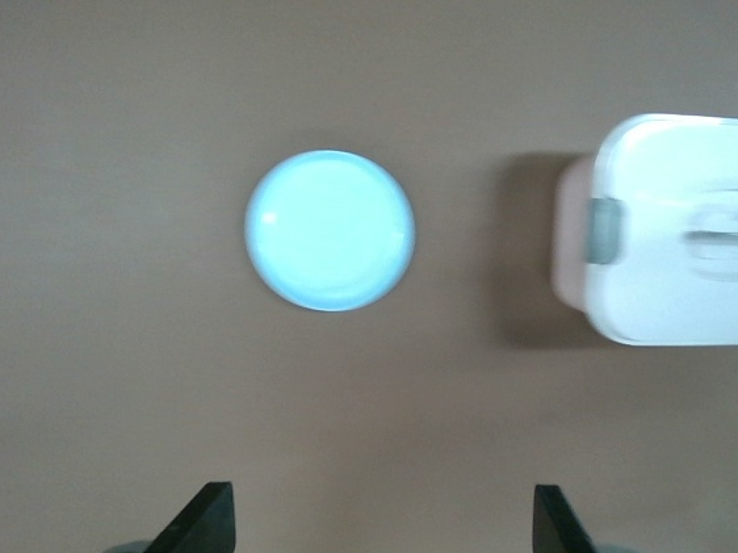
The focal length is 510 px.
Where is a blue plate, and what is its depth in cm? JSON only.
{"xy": [330, 230], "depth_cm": 60.8}
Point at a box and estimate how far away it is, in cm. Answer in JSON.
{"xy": [700, 230], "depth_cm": 53.5}
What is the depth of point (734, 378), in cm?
76.2
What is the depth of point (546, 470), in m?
0.72
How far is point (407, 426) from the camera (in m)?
0.67
